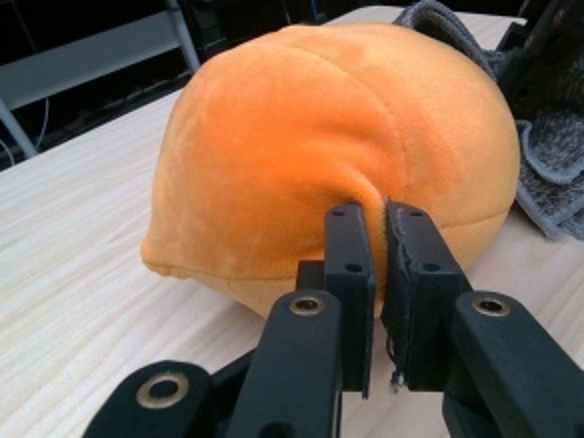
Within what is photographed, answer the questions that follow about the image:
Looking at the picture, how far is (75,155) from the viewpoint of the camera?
14.23 inches

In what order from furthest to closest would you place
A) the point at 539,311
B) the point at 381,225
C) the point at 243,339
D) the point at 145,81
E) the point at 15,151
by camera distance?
the point at 145,81 → the point at 15,151 → the point at 243,339 → the point at 539,311 → the point at 381,225

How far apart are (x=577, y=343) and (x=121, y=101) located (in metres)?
2.226

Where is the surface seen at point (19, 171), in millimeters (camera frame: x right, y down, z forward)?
(-211, -38, 360)

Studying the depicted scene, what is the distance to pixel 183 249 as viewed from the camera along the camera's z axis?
0.122 metres

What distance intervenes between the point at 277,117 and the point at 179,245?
0.048 metres

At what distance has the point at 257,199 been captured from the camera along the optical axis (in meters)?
0.102

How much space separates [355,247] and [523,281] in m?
0.129

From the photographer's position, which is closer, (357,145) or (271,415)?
(271,415)

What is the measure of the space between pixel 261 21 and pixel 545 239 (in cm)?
230.8

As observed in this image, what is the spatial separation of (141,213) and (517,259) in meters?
0.214

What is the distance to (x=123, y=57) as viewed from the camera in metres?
1.823

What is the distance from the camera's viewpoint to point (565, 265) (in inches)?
6.90

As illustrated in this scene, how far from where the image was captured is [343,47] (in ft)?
0.347

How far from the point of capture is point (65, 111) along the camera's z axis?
1.944 m

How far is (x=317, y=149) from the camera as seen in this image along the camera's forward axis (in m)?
0.097

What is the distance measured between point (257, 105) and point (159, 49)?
1.999 metres

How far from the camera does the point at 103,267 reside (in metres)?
0.243

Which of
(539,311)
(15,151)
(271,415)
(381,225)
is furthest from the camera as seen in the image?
(15,151)

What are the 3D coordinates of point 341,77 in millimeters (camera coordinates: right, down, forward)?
(11, -33, 99)

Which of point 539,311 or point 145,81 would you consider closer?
point 539,311

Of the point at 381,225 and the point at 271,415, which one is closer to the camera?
the point at 271,415

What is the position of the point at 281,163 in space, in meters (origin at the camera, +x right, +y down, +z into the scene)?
(-0.002, -0.013, 0.099)
